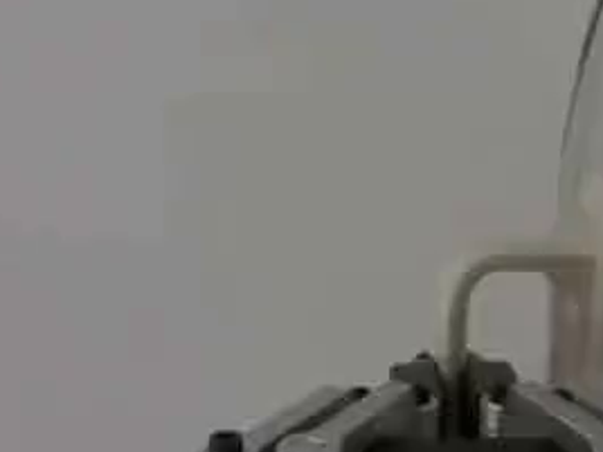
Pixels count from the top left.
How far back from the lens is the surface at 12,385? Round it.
77 cm
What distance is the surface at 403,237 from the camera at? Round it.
62 cm
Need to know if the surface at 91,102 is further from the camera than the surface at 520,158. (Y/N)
Y
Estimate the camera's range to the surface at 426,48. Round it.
56 cm
